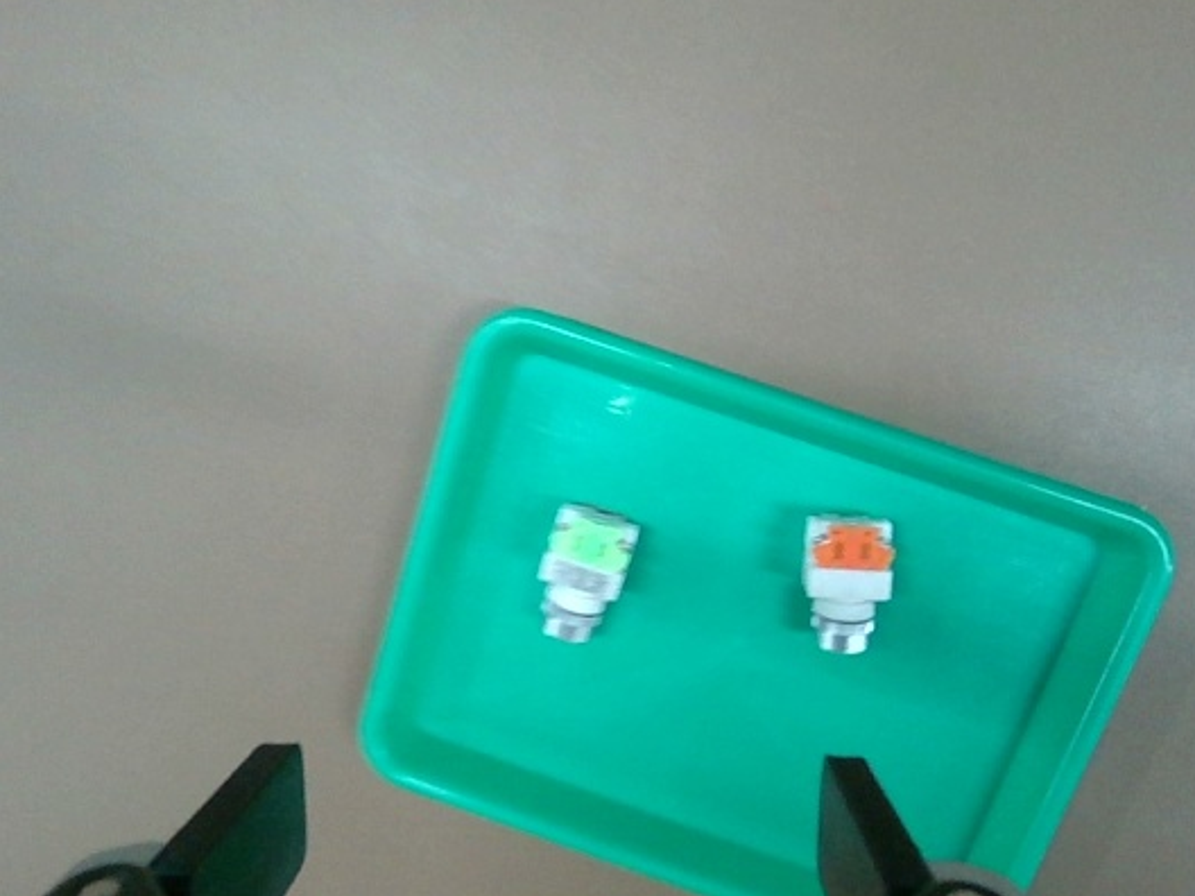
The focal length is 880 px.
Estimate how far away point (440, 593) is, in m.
0.45
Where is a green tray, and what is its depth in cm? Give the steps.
Position in the image: (659, 747)
Edges: (415, 534), (1087, 757)
Size in pixels = √((1087 − 415)² + (757 − 534)²) = 708 px
Physical size ≈ 33.4 cm
Depth = focal length × physical size ÷ size in pixels = 880 × 33.4 ÷ 708 = 41.5 cm
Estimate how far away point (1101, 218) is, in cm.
39.0
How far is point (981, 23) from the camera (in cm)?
38.0
